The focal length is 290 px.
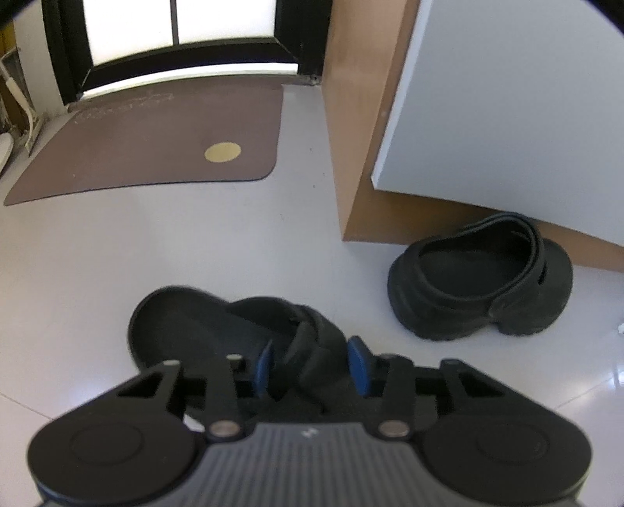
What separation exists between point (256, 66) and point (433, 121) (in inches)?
22.58

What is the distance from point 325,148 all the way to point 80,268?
15.62 inches

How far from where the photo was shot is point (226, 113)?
18.52 inches

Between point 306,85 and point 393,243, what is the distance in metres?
0.49

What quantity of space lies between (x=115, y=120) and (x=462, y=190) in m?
0.66

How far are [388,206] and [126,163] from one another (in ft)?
1.33

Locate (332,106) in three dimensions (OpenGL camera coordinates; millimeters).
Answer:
(33, 281, -436)

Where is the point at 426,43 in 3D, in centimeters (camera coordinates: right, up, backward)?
(7.4, 14.8, -13.3)

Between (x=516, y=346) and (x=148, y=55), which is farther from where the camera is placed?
(x=148, y=55)

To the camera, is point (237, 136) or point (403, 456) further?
point (237, 136)

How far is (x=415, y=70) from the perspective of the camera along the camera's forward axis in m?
0.15

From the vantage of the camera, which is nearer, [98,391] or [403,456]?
[403,456]

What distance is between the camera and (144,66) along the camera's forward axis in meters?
0.49

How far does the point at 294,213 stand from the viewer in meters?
0.35

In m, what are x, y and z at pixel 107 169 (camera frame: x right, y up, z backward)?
(-0.338, 0.166, -0.363)

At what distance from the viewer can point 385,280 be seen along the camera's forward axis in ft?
1.00

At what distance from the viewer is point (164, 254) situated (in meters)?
0.29

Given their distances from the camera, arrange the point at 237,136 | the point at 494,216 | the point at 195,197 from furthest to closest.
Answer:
the point at 237,136
the point at 195,197
the point at 494,216

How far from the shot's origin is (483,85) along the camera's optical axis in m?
0.15

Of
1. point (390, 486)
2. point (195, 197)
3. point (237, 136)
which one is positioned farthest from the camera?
point (237, 136)

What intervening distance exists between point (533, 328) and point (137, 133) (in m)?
0.70

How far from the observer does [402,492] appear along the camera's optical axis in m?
0.04

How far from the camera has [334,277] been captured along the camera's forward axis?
0.989 ft
